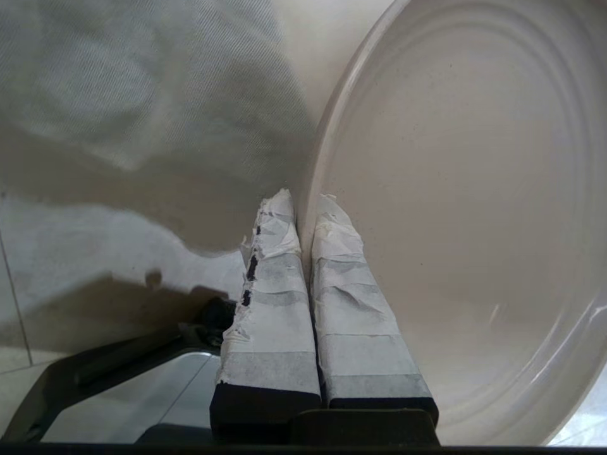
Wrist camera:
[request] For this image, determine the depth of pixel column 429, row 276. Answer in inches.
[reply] 7.3 inches.
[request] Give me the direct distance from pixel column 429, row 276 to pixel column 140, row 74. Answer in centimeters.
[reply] 14.3 centimeters.
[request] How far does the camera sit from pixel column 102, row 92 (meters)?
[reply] 0.148 meters.
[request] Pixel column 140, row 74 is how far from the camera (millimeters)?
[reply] 145 millimeters.
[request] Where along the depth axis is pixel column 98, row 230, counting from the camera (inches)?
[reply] 22.8 inches.
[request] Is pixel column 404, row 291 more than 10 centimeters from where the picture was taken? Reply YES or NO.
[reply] YES.
